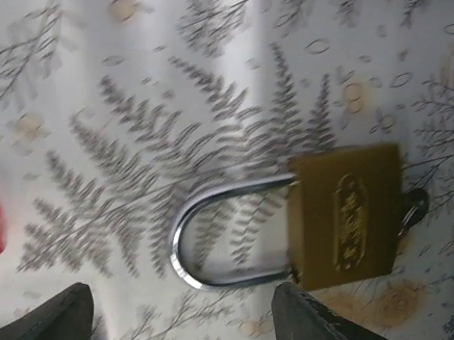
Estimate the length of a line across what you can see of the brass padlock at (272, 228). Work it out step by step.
Physical size ≈ 12.8 cm
Edge pixels: (171, 247), (427, 201)
Size in pixels = √((427 - 171)² + (247 - 201)²) = 260 px
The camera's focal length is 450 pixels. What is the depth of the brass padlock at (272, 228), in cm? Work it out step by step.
Depth = focal length × physical size / size in pixels = 450 × 12.8 / 260 = 22.2 cm
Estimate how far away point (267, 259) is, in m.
0.223
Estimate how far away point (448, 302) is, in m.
0.259
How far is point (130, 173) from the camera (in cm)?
19.4
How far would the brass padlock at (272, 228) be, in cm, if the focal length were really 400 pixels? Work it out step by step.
Depth = focal length × physical size / size in pixels = 400 × 12.8 / 260 = 19.7 cm
